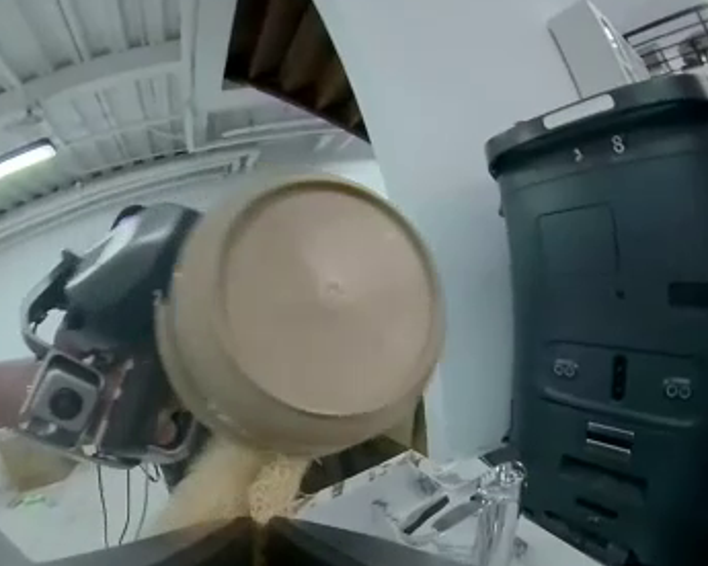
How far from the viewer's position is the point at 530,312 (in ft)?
2.248

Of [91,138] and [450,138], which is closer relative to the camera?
[450,138]

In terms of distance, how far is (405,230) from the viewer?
94mm

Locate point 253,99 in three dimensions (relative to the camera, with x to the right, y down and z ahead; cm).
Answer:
(-69.5, -147.4, 230.1)

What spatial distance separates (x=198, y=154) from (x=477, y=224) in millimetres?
2825

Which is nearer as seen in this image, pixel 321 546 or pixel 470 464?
pixel 321 546

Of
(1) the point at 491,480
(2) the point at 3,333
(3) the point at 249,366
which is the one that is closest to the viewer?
(3) the point at 249,366

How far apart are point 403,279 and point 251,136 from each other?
10.230 feet

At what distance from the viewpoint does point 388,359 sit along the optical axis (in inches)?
3.25

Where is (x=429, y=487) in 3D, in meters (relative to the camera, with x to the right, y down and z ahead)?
(0.129, 0.292, 0.405)

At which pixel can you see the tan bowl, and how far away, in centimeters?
[304,320], 7.7 centimeters

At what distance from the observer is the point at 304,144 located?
11.894ft

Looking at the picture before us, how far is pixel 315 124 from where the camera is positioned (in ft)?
9.796

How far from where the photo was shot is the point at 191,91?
1.873 meters

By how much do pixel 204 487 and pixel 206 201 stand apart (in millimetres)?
3558

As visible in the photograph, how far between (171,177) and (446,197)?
2905mm

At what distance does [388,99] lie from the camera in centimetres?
82.2

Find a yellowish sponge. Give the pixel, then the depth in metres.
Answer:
(249,487), 0.090 metres

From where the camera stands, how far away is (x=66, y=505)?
3.846 ft
